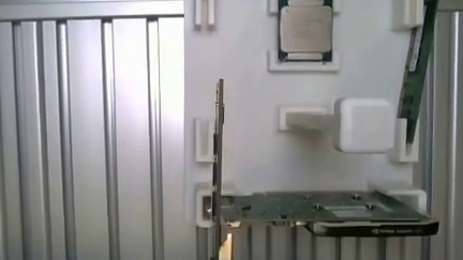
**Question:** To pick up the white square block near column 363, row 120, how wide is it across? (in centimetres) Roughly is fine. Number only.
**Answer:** 3

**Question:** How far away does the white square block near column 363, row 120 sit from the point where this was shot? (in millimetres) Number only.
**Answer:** 215

